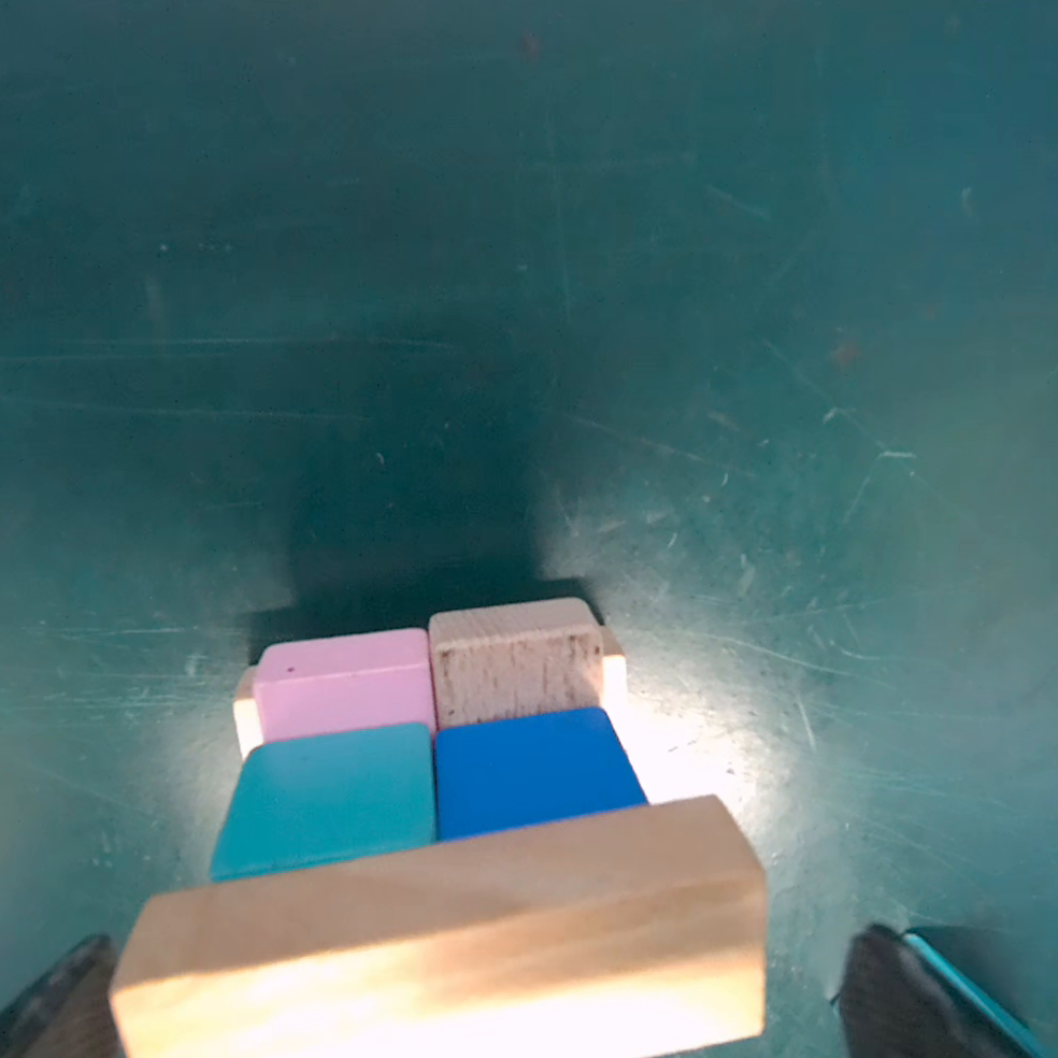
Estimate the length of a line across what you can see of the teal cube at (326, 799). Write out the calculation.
Actual span ~ 3.0 cm
Edge pixels: (227, 813), (434, 785)
Apparent span = sqrt((434 - 227)**2 + (813 - 785)**2) = 209 px
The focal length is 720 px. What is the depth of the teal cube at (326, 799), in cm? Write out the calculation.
Distance from the camera = focal length * actual span / apparent span = 720 * 3.0 / 209 = 10.3 cm
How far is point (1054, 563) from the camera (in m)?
0.16
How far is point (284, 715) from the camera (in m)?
0.12
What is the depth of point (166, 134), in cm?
12.3
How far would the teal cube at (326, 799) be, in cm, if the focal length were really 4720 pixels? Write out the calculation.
Distance from the camera = focal length * actual span / apparent span = 4720 * 3.0 / 209 = 67.8 cm
